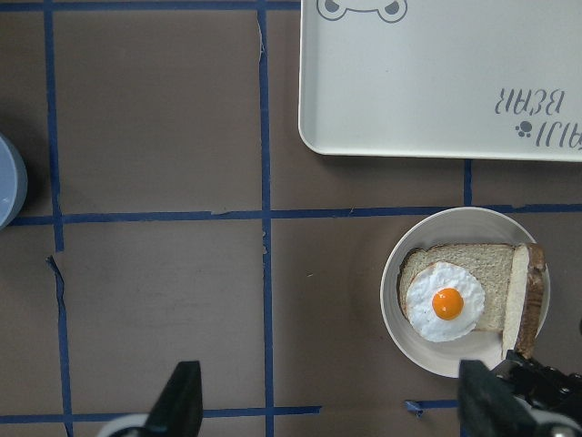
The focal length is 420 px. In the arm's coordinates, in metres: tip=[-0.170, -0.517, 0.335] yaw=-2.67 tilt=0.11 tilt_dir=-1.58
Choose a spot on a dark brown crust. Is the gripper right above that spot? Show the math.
Dark brown crust: pixel (534, 289)
Going straight down, the gripper lands at: (292, 263)
Error right in the picture ≈ 0.256 m
Error up in the picture ≈ -0.027 m
Picture right, in the arm's axes = (cos(yaw), sin(yaw)) = (cos(-2.67), sin(-2.67)) = (-0.891, -0.454)
Picture up, in the arm's axes = (-sin(yaw), cos(yaw)) = (0.454, -0.891)
Move = error right × picture right + error up × picture up = 0.256 × (-0.891, -0.454) + (-0.027) × (0.454, -0.891) = (-0.240, -0.092) m
New position = tip + move = (-0.170, -0.517) + (-0.240, -0.092) = (-0.410, -0.609) m
Distance to move = √((-0.240)² + (-0.092)²) = 0.257 m
Lined up (within 0.02 m)? 0.257 ≥ 0.02, so no
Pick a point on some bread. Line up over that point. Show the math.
Bread: pixel (507, 270)
Going straight down, the gripper lands at: (292, 263)
Error right in the picture ≈ 0.250 m
Error up in the picture ≈ -0.013 m
Picture right, in the arm's axes = (cos(yaw), sin(yaw)) = (cos(-2.67), sin(-2.67)) = (-0.891, -0.454)
Picture up, in the arm's axes = (-sin(yaw), cos(yaw)) = (0.454, -0.891)
Move = error right × picture right + error up × picture up = 0.250 × (-0.891, -0.454) + (-0.013) × (0.454, -0.891) = (-0.229, -0.102) m
New position = tip + move = (-0.170, -0.517) + (-0.229, -0.102) = (-0.399, -0.619) m
Distance to move = √((-0.229)² + (-0.102)²) = 0.251 m
Lined up to begin with (within 0.02 m)? 0.251 ≥ 0.02, so no
